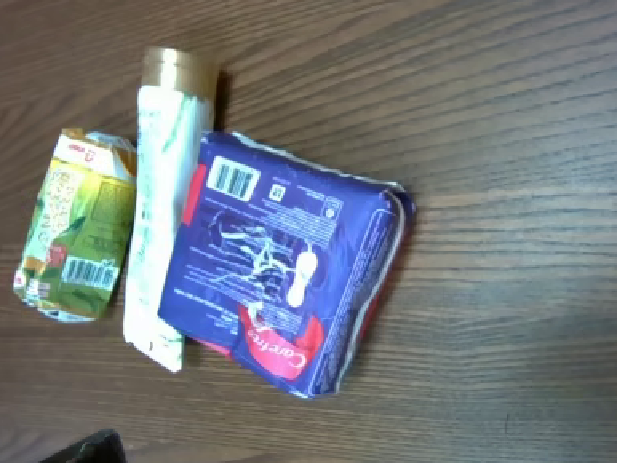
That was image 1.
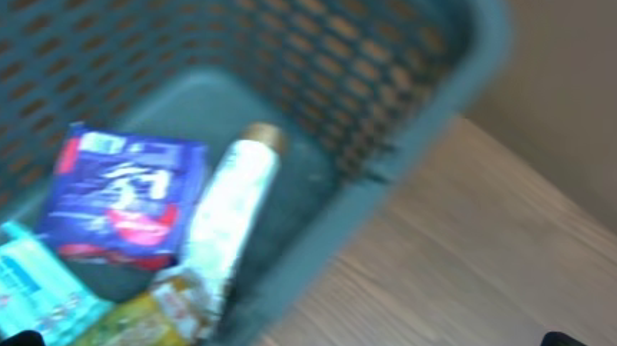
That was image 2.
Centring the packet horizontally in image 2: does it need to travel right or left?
Right.
